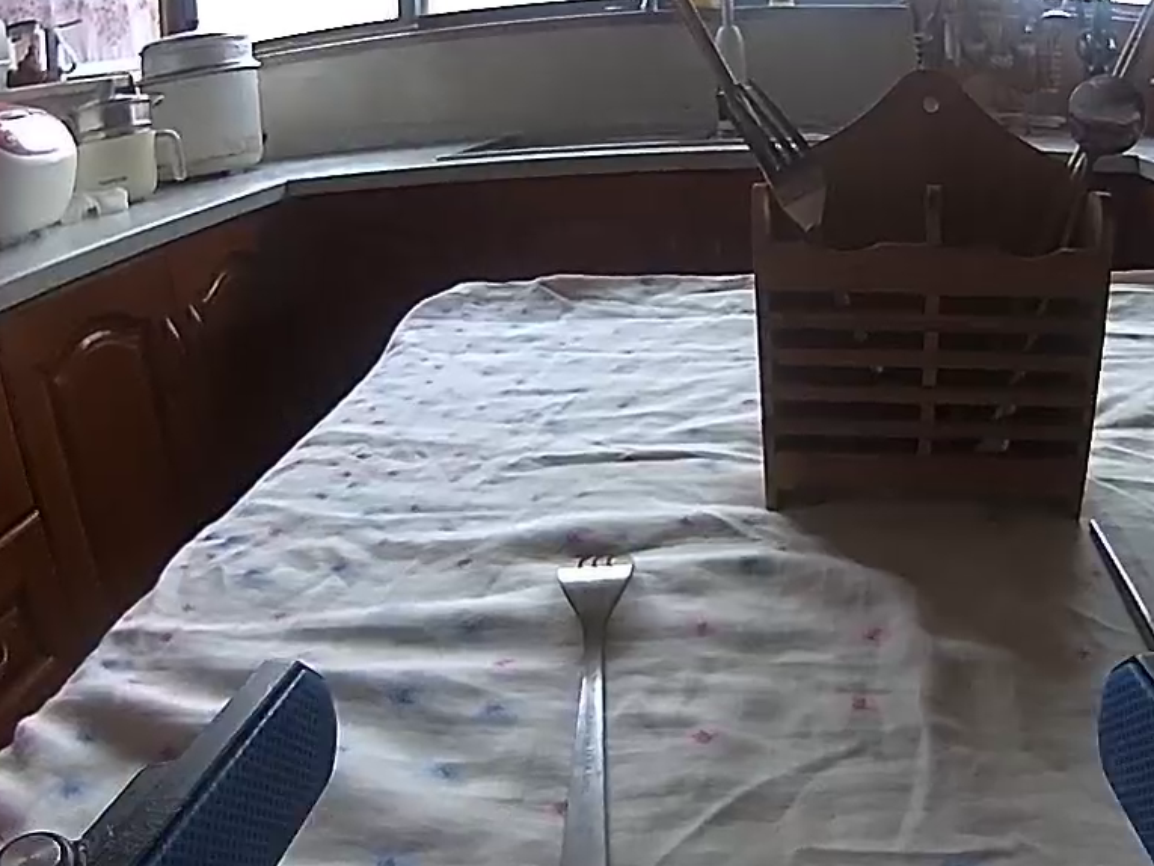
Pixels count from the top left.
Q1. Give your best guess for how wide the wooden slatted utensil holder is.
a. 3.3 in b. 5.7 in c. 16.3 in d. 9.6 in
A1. b

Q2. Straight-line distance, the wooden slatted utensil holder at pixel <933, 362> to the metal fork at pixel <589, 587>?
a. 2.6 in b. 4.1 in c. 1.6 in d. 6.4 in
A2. d

